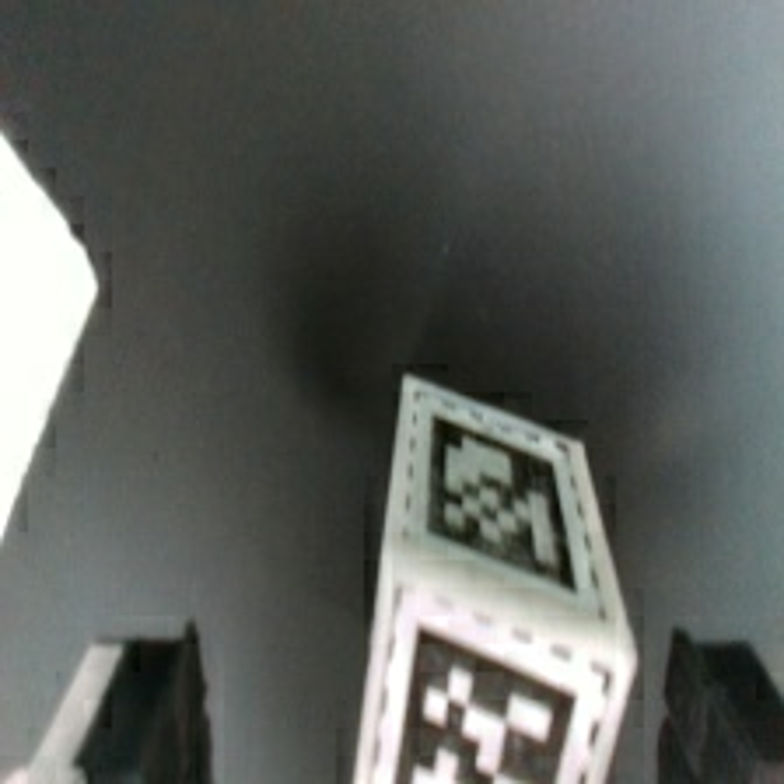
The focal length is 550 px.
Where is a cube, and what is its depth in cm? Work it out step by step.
Location: (502, 652)
Endpoints: (378, 579), (621, 609)
Size in pixels = sqrt((621 - 378)**2 + (609 - 579)**2) = 245 px
Real size ~ 3.1 cm
Depth = focal length * real size / size in pixels = 550 * 3.1 / 245 = 7.0 cm
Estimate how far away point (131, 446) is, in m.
0.10
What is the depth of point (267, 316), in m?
0.09
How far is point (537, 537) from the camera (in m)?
0.08
